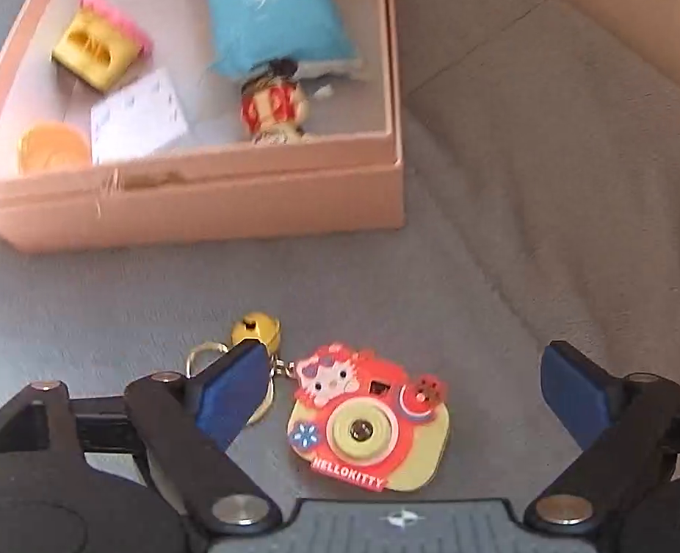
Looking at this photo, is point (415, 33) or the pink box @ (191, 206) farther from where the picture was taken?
point (415, 33)
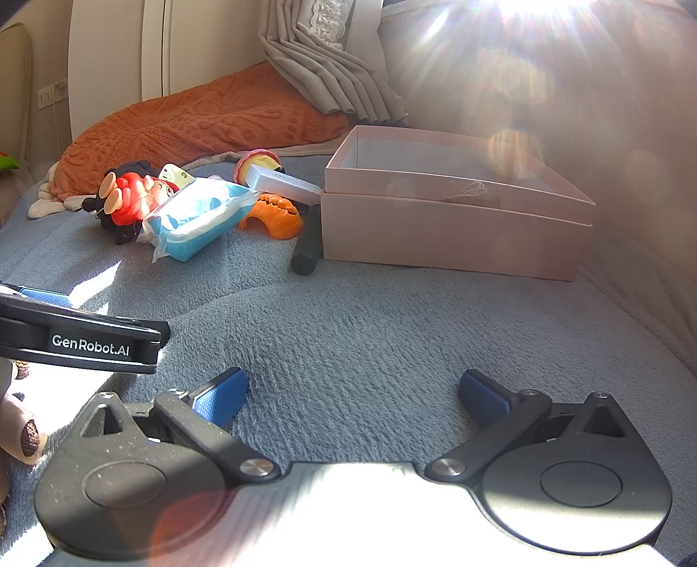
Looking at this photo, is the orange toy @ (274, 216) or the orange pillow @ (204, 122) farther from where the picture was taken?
the orange pillow
